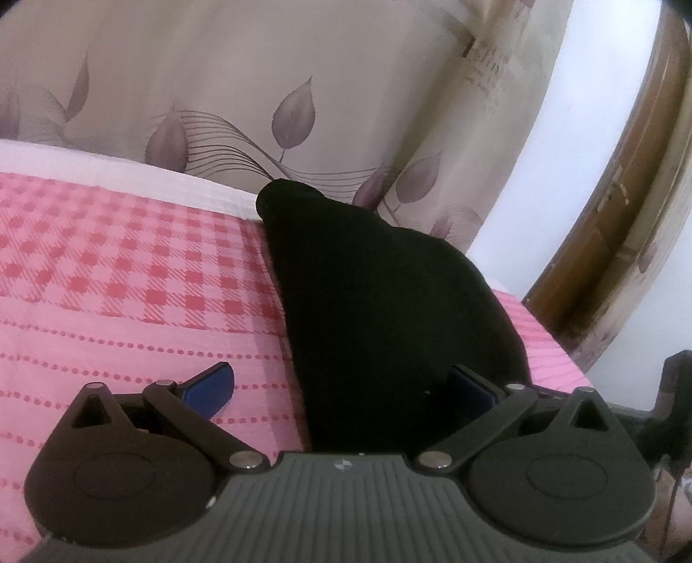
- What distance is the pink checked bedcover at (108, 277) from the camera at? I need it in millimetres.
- Around 161 millimetres
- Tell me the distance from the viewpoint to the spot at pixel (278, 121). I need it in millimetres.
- Around 331 millimetres
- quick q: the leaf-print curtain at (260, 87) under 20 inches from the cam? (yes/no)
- Yes
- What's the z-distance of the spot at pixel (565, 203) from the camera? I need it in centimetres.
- Around 64.1 centimetres
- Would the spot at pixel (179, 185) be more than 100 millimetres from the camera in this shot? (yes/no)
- Yes
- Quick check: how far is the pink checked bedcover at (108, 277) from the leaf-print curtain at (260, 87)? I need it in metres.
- Around 0.258 metres
